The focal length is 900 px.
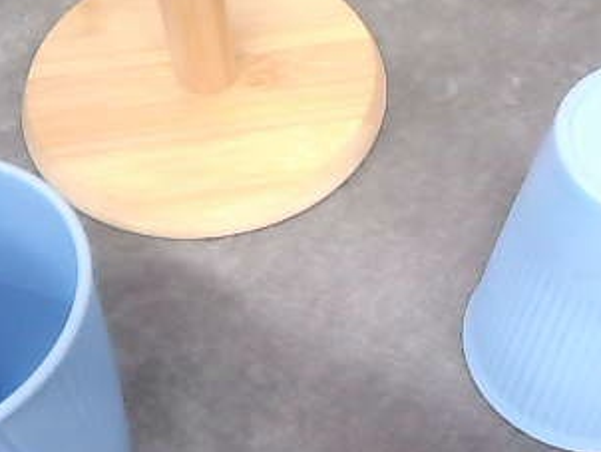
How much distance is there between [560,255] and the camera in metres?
0.238

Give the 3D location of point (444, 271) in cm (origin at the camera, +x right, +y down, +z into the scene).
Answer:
(5.4, 1.7, 33.3)

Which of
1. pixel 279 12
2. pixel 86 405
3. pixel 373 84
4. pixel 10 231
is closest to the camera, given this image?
pixel 86 405

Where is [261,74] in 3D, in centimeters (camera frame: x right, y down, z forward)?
(-1.6, -6.2, 37.9)

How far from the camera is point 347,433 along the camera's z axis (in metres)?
0.297

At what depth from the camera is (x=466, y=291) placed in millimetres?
328

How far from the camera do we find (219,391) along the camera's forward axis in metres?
0.309

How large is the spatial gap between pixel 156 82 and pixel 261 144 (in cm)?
5.5

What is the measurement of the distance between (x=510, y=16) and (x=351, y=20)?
75mm

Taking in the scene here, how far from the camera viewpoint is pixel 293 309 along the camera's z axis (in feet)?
1.073

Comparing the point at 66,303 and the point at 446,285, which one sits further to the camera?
the point at 446,285

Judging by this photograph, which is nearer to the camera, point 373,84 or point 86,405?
point 86,405

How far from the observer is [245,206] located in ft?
1.128

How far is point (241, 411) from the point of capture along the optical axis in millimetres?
305

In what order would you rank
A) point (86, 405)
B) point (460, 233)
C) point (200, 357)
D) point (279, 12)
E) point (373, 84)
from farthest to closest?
1. point (279, 12)
2. point (373, 84)
3. point (460, 233)
4. point (200, 357)
5. point (86, 405)

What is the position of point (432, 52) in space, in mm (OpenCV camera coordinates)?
(58, -76, 401)

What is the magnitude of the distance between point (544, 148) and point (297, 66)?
0.162 m

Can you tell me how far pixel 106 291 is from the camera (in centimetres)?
33.7

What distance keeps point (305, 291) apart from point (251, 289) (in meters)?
0.020

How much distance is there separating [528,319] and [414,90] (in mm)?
153

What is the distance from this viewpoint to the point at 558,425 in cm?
28.1

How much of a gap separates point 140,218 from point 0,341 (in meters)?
0.077

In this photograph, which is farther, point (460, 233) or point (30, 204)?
point (460, 233)
